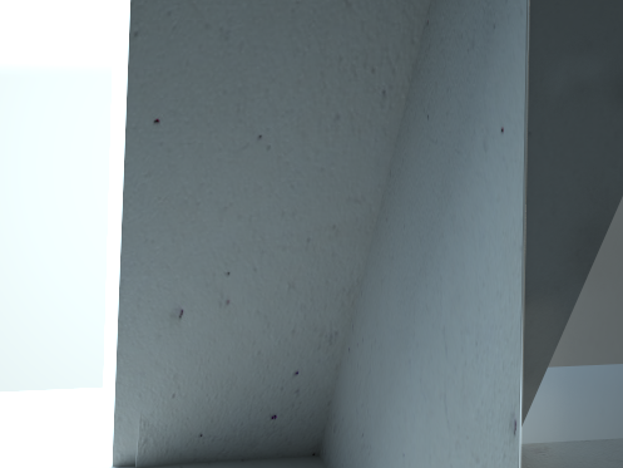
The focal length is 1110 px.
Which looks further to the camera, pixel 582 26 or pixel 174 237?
pixel 174 237

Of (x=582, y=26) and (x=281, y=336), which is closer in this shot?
(x=582, y=26)

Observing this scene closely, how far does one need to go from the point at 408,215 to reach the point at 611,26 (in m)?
0.68

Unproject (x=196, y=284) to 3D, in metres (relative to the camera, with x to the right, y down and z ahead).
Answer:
(-0.20, 0.09, 1.97)

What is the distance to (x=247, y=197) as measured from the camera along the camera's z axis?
1843 mm

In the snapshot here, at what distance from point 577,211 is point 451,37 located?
43 centimetres

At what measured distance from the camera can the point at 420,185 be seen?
5.59 ft

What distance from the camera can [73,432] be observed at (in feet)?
8.01

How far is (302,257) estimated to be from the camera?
1.97 metres

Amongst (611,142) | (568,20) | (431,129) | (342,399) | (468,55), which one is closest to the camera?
(611,142)

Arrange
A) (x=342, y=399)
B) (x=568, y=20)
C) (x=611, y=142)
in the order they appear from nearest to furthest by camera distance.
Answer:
(x=611, y=142), (x=568, y=20), (x=342, y=399)

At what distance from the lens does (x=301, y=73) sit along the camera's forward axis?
1680 mm

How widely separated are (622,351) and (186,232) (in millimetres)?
912

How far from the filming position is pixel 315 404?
7.50ft

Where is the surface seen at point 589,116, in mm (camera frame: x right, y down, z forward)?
(288, -123, 1176)

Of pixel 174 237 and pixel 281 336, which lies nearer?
pixel 174 237

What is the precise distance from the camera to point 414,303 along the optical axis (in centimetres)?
175

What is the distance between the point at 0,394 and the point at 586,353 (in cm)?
174

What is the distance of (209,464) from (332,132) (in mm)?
889

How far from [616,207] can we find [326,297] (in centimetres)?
98

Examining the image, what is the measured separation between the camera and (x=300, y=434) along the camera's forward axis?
2350 millimetres

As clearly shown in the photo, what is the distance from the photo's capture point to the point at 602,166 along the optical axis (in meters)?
1.15

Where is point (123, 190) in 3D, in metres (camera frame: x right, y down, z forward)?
(-0.30, -0.07, 1.78)
